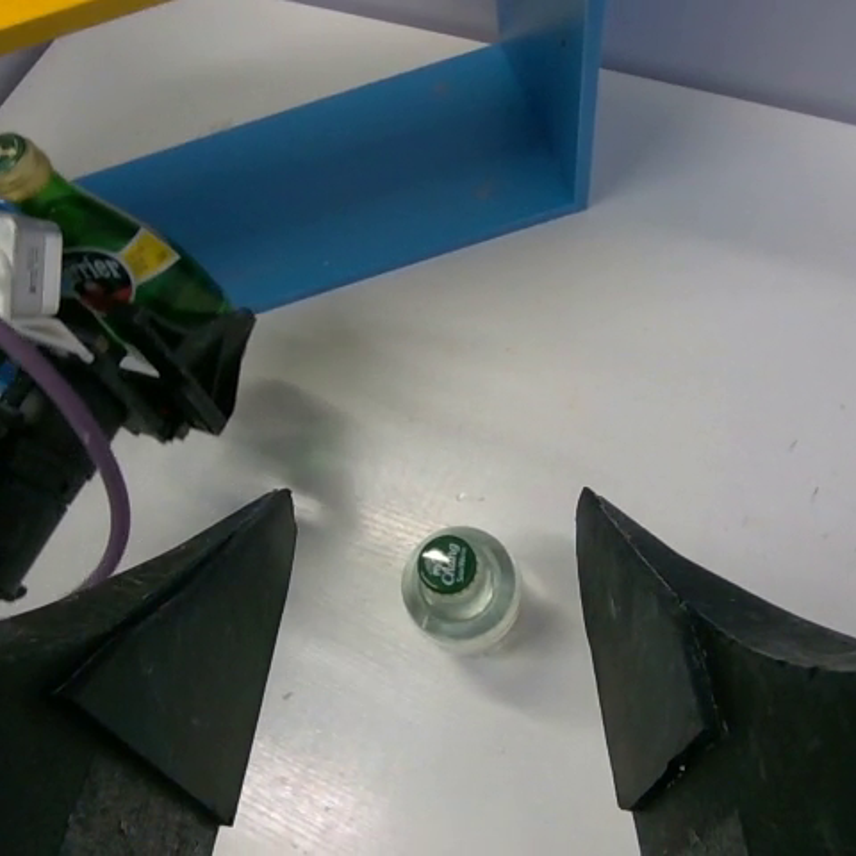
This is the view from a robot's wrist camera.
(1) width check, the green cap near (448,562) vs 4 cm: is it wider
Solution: no
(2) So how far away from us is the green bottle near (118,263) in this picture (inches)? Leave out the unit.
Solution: 14
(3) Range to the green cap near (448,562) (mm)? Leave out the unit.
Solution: 316
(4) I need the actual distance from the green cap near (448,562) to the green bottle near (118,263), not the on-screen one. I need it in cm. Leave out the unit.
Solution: 22
